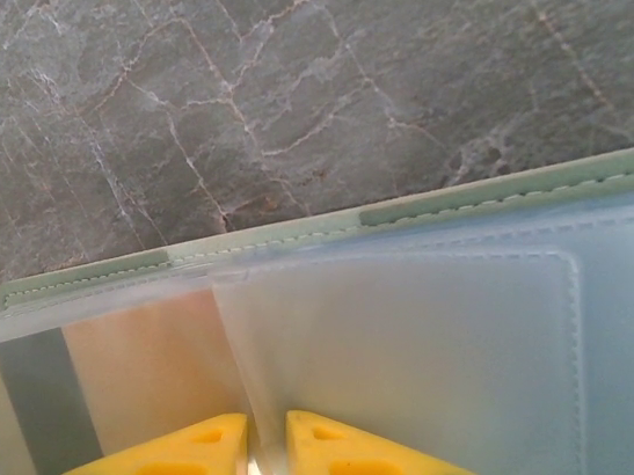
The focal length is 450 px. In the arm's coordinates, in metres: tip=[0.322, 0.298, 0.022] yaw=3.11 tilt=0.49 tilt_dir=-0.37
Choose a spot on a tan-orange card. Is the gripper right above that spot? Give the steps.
Tan-orange card: pixel (153, 357)
Spot straight below the gripper: (269, 430)
Offset right in the image ~ -0.024 m
Offset up in the image ~ 0.013 m
Image right, in the arm's axes = (cos(yaw), sin(yaw)) = (cos(3.11), sin(3.11)) = (-1.000, 0.032)
Image up, in the arm's axes = (-sin(yaw), cos(yaw)) = (-0.032, -1.000)
Move = offset right * image right + offset up * image up = -0.024 * (-1.000, 0.032) + 0.013 * (-0.032, -1.000) = (0.024, -0.014) m
Target = tip + move = (0.322, 0.298) + (0.024, -0.014) = (0.346, 0.284) m
Length of the move = sqrt(0.024**2 + (-0.014)**2) = 0.028 m
Lined up (within 0.02 m)? 0.028 >= 0.02, so no
